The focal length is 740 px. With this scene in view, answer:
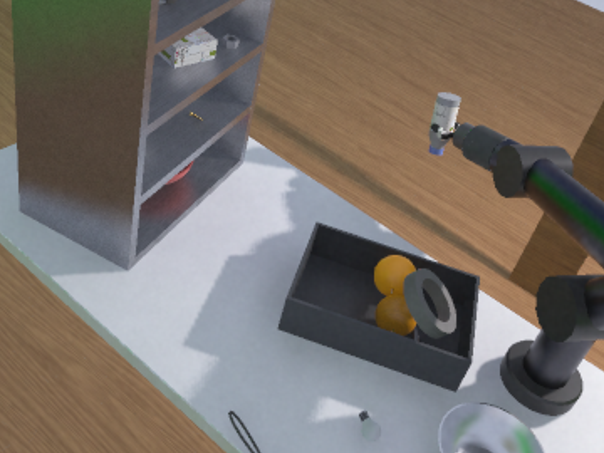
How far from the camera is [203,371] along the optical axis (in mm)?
1130

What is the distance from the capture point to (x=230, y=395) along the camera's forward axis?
1109 millimetres

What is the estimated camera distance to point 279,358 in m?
1.178

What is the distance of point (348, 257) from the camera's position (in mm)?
1347

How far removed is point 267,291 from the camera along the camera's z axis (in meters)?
1.278

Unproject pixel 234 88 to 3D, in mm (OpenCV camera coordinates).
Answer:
(-131, -267, 1412)

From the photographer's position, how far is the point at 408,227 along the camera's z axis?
288.5 cm

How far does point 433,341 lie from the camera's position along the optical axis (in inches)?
49.92

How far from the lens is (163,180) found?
1.209 m

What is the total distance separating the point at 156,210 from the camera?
52.89 inches
